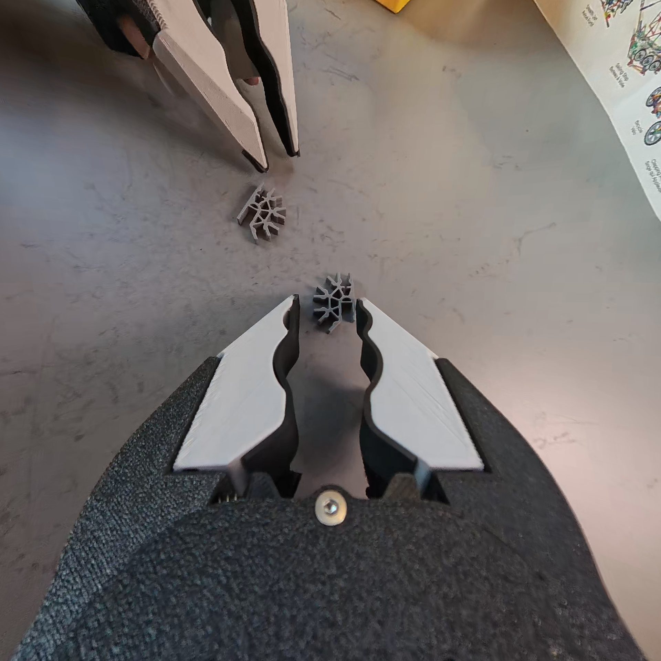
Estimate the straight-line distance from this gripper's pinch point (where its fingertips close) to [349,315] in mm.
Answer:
14

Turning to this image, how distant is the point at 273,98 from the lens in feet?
0.51

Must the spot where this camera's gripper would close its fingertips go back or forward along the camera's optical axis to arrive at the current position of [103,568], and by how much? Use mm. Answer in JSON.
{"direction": "back", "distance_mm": 105}

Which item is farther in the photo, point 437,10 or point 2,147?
point 437,10

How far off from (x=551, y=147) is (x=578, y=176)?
3.0cm

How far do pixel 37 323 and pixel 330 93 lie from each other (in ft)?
0.73

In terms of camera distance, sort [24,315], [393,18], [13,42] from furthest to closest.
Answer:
[393,18], [13,42], [24,315]

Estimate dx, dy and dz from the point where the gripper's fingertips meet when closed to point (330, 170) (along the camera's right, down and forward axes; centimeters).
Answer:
(0.0, -8.9, 2.7)

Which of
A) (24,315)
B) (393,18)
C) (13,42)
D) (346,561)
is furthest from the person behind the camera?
(393,18)

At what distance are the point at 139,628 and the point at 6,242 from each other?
0.627ft

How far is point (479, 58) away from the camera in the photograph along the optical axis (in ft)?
0.74

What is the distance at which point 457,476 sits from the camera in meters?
0.06

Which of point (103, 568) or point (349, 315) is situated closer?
point (103, 568)

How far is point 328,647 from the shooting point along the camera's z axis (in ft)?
0.12

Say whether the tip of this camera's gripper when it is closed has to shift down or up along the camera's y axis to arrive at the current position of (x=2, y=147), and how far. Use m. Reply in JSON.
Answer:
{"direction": "up", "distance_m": 0.085}

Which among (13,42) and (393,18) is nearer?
(13,42)

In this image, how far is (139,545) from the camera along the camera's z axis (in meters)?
0.05

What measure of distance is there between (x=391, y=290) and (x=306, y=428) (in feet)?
0.30

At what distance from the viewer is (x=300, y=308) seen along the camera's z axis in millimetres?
156

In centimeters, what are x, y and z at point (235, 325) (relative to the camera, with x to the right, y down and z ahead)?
(-5.1, -0.3, 14.9)

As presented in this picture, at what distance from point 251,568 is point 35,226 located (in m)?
0.20

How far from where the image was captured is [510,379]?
16.5 cm

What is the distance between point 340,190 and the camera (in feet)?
0.58

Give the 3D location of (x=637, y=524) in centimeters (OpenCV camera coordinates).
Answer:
(17.3, 11.0, 15.6)

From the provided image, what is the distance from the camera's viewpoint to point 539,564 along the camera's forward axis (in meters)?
0.05

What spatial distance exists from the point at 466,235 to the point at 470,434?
0.509 ft

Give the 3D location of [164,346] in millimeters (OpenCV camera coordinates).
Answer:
(-84, 8, 141)
